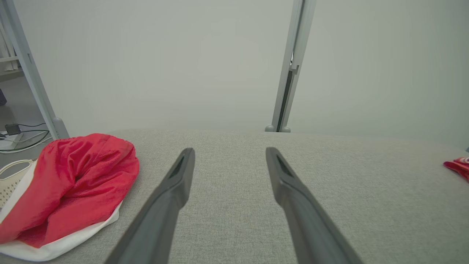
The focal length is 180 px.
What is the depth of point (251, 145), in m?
0.41
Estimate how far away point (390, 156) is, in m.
0.40
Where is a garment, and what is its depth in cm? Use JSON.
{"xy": [87, 165], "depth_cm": 23.0}
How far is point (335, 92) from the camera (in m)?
0.74
